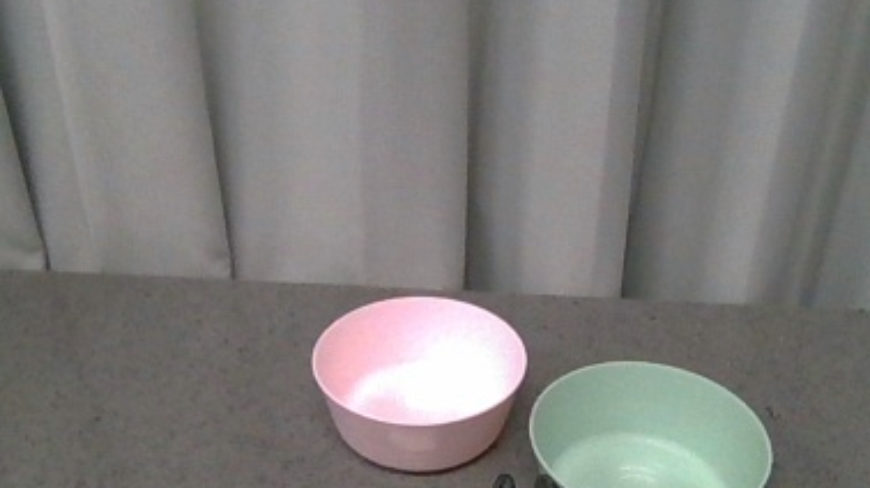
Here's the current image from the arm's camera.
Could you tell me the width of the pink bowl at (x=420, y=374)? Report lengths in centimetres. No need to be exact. around 11 centimetres
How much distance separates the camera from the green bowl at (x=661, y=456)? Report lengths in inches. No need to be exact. around 20 inches
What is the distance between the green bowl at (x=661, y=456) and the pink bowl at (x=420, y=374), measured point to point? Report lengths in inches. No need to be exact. around 6 inches
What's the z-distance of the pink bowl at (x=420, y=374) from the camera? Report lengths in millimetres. around 566 millimetres
